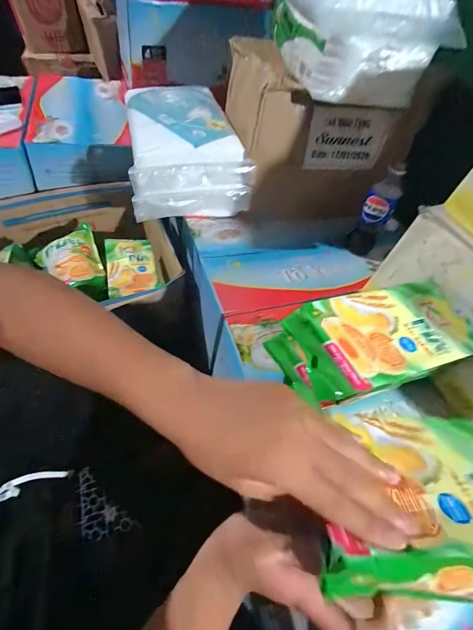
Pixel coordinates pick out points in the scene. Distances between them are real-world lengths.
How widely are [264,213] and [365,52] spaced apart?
11.63 inches

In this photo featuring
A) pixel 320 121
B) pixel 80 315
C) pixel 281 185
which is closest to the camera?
pixel 80 315

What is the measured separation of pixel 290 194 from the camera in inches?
25.05

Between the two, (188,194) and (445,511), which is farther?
(188,194)

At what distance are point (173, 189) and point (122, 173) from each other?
30.2cm

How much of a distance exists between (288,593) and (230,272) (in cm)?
44.4

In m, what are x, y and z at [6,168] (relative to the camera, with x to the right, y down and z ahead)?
(-0.572, -0.366, 0.687)

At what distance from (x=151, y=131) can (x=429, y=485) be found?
0.643 meters

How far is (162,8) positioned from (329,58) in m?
0.716

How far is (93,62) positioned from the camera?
3.904ft

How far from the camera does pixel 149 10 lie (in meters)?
0.817

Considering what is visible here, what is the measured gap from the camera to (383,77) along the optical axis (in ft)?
1.515

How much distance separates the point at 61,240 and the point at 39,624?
2.081 ft

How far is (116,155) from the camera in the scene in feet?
2.433

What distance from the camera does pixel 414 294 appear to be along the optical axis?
0.431 meters

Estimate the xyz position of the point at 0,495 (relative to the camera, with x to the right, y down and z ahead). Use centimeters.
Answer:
(-29.3, 21.8, 36.9)

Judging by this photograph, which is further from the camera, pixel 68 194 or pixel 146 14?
pixel 146 14

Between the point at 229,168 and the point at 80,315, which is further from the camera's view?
the point at 229,168

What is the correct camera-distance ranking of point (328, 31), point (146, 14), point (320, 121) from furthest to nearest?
point (146, 14) → point (320, 121) → point (328, 31)

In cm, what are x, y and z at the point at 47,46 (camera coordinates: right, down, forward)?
(-81.8, -115.7, 117.3)

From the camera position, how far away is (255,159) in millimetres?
578

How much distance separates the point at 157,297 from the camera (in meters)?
0.590

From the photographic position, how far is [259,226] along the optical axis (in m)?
0.669
